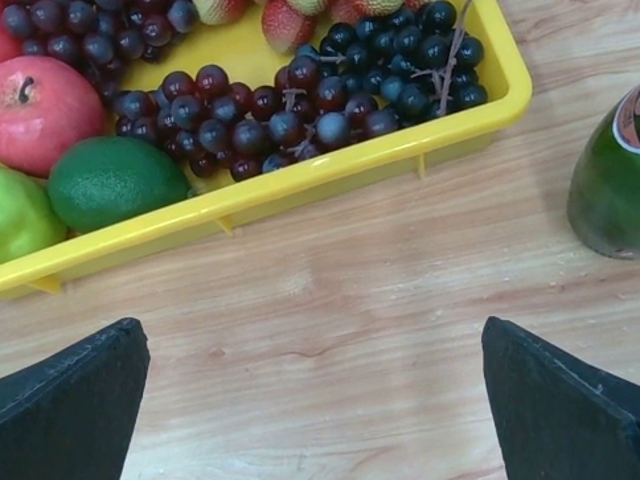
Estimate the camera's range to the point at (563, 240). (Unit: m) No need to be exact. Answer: Roughly 0.33 m.
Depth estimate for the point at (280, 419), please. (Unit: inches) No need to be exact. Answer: Roughly 13 in.
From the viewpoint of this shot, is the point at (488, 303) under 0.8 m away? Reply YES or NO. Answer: YES.
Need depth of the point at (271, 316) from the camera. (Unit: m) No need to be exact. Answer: Roughly 0.35 m.
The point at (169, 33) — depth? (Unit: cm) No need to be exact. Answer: Roughly 39 cm.
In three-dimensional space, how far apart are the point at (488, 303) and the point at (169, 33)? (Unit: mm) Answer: Roughly 277 mm.
